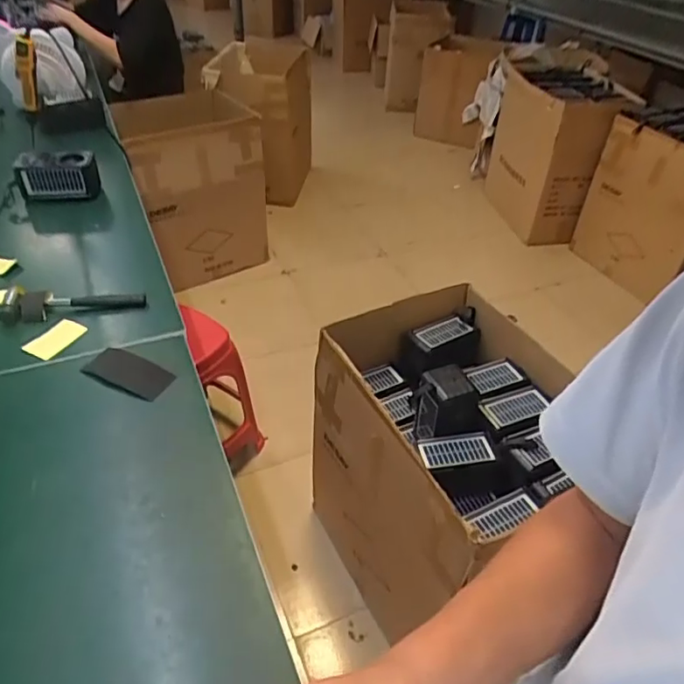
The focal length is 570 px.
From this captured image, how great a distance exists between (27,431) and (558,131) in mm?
2121

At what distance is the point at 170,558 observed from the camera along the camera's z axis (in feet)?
2.32

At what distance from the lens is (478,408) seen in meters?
1.14

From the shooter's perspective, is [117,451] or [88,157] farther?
[88,157]

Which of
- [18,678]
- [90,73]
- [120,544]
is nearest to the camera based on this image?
[18,678]

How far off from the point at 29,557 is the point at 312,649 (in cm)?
85.2

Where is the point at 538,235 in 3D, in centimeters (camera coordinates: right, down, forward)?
(85.9, -46.5, 248.4)

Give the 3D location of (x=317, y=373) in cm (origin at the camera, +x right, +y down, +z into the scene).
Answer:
(-5.4, 7.0, 128.4)

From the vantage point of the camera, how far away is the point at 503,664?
0.34 m

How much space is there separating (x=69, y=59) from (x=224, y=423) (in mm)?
1166

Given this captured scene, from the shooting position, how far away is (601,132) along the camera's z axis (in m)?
2.19

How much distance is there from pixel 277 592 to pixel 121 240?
3.094 ft

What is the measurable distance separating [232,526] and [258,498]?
904 mm

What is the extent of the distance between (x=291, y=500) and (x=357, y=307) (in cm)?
127.4

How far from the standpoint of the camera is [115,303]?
1.09 m

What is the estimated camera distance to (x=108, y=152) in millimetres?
1615

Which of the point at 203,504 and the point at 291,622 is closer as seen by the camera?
the point at 203,504

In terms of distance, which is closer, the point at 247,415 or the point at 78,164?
the point at 78,164

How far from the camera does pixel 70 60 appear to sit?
5.320 feet

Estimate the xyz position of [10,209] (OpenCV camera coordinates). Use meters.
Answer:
(-0.781, -0.313, 1.340)

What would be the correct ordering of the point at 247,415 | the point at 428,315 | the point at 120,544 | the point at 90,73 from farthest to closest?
the point at 90,73 → the point at 247,415 → the point at 428,315 → the point at 120,544

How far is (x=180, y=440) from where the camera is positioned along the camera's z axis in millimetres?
867

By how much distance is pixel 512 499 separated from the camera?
3.314ft
